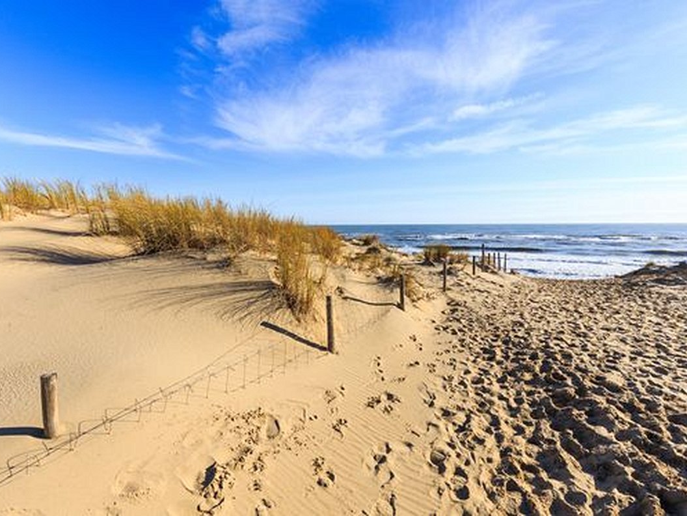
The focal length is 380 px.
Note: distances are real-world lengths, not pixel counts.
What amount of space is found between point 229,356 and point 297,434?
1.70 m

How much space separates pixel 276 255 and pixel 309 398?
186 inches

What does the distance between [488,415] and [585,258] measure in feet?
110

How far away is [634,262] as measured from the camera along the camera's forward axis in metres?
30.1

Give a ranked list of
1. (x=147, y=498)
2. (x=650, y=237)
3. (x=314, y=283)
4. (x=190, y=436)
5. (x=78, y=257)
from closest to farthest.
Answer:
(x=147, y=498) < (x=190, y=436) < (x=314, y=283) < (x=78, y=257) < (x=650, y=237)

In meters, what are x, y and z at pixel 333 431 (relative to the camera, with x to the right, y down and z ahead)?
(-0.12, 2.16, 4.73)

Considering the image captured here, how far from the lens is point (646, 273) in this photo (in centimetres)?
2033

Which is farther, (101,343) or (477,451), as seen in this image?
(101,343)

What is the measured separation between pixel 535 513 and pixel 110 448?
4.01m

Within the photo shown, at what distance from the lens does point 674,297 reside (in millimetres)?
12835

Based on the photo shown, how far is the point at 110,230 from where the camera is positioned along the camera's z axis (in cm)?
1092

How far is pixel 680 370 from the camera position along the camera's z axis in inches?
245

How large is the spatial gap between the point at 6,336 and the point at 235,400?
3.50 metres

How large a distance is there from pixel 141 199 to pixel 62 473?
27.7 feet

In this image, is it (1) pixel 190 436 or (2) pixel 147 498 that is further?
(1) pixel 190 436

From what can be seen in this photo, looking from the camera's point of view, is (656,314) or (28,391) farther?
(656,314)

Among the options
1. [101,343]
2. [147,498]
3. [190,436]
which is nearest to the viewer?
[147,498]

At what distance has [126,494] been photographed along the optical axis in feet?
10.9

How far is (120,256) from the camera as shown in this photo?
9.60 meters

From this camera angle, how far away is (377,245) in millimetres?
21285

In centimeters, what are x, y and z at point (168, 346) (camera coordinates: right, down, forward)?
(-252, 128, 552)

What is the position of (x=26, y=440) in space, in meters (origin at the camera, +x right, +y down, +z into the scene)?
(-2.91, 1.68, 3.55)

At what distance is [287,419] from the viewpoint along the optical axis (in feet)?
15.7
